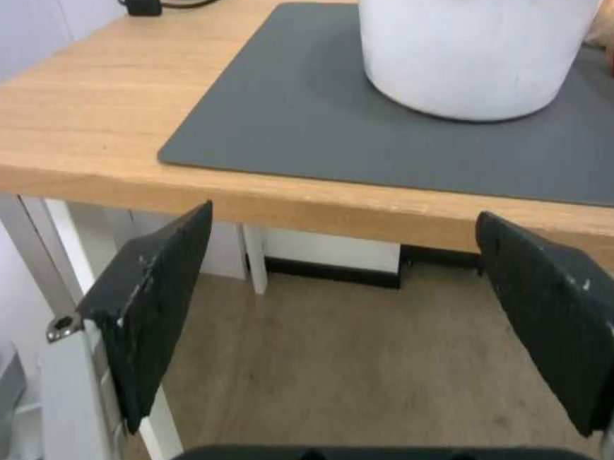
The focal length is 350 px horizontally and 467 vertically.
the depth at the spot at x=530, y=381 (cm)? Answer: 96 cm
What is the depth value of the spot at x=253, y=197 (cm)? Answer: 26 cm
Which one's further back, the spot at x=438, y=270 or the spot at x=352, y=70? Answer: the spot at x=438, y=270
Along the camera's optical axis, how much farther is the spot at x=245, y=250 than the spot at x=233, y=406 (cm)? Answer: 27 cm
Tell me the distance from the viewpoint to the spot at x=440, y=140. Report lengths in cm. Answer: 28 cm
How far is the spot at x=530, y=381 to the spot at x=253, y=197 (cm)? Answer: 104 cm
